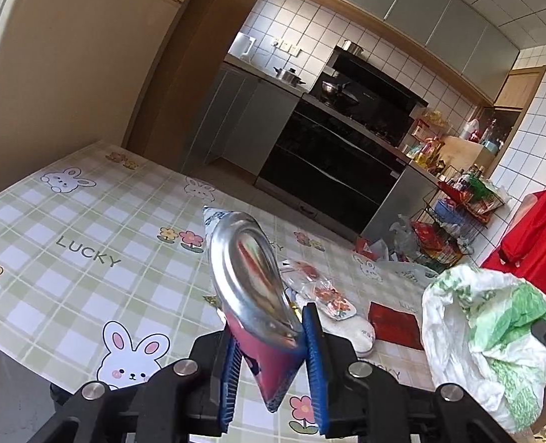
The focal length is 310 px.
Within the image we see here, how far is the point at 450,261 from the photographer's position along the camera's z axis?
1651 millimetres

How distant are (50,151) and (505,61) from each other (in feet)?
10.03

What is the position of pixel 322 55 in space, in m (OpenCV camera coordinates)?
(0.440, -1.473, 2.425)

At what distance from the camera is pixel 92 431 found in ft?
0.16

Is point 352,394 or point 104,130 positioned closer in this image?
point 352,394

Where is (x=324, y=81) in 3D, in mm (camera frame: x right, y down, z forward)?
(401, -1098, 2216)

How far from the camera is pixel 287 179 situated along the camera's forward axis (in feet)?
7.63

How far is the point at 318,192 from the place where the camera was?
2.32m

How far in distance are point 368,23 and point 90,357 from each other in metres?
2.78

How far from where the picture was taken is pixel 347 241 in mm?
2327

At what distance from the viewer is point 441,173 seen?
85.00 inches

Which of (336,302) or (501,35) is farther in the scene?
(501,35)

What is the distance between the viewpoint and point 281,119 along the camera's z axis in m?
2.15

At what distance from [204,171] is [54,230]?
5.644ft

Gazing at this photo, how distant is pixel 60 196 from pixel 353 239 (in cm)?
219.0

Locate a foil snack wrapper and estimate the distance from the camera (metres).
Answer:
(249,283), 0.097 metres

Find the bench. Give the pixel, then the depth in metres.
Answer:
[73, 248], 0.341 metres

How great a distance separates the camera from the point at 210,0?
667 mm

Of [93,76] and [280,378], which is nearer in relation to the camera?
[280,378]
